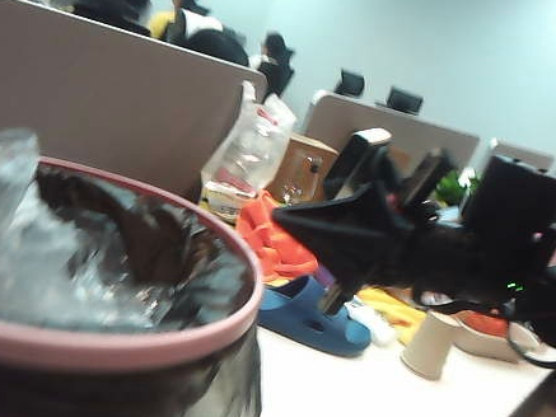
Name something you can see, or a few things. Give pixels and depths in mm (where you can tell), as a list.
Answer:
- bottle (246, 158): 1146 mm
- ring lid (50, 345)
- paper cup (430, 345): 976 mm

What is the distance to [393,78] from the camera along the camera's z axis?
5.386 metres

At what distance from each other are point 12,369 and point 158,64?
2.612ft

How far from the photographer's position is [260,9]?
6.310 m

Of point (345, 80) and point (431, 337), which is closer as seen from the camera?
point (431, 337)

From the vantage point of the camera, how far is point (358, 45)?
5.593 metres

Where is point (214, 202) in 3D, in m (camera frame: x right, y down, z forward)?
(-0.121, -0.011, 1.092)

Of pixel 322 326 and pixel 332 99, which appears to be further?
pixel 332 99

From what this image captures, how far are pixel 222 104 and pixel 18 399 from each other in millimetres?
923

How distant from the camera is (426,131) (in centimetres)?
190.3

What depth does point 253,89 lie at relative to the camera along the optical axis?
45.50 inches

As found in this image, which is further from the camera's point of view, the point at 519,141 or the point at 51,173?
the point at 519,141

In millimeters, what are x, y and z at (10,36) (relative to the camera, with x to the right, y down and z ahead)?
(-360, -232, 782)

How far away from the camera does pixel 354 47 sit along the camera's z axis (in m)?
5.618

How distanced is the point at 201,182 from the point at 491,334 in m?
0.661

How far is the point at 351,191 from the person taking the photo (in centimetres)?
47.1

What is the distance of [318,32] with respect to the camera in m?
5.845

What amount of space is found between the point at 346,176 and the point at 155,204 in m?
0.161
